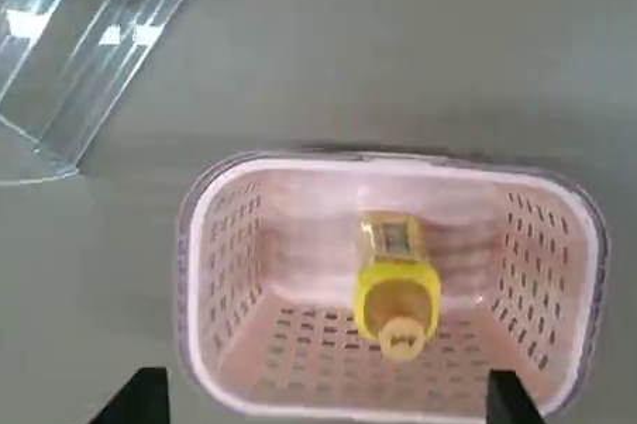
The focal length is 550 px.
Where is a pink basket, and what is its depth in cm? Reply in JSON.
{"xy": [548, 265], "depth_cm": 43.9}
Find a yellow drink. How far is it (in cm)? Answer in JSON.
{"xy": [396, 285], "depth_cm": 37.4}
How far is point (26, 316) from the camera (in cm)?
57.4
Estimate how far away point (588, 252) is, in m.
0.377
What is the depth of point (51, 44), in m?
0.510
